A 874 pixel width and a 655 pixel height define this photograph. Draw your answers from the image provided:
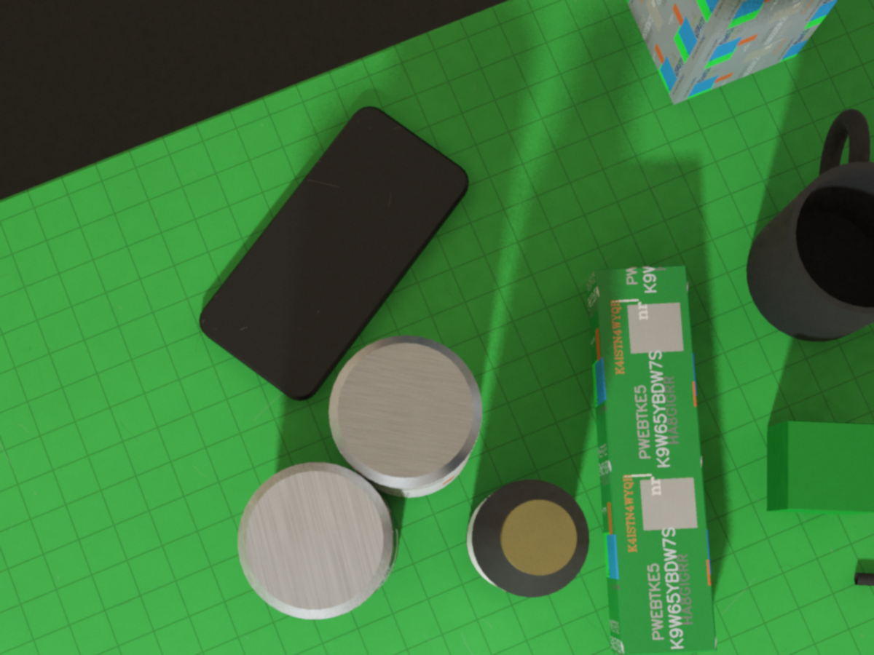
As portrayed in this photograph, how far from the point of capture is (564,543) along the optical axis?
55.5 cm

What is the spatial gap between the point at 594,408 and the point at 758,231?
0.422 ft

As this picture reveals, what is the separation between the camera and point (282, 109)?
740mm

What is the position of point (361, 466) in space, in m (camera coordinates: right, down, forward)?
(-0.032, 0.059, 0.590)

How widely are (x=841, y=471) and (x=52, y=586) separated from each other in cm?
39.5

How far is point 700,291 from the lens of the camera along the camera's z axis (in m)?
0.726

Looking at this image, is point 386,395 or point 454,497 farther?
point 454,497

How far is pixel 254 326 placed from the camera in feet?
2.339

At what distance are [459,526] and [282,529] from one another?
0.144 m

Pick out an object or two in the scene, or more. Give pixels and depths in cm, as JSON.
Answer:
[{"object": "box", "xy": [650, 461], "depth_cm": 67.2}, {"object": "can", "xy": [406, 415], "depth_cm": 59.2}]

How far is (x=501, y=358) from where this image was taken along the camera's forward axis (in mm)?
719

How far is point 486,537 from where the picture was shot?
58.8 cm

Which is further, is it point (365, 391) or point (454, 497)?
point (454, 497)

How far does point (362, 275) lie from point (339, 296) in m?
0.016

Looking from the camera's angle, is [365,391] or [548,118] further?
[548,118]

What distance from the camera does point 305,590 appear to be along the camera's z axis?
22.86 inches

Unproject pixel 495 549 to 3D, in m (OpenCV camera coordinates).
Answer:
(0.025, 0.093, 0.580)

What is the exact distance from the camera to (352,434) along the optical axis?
23.26 inches
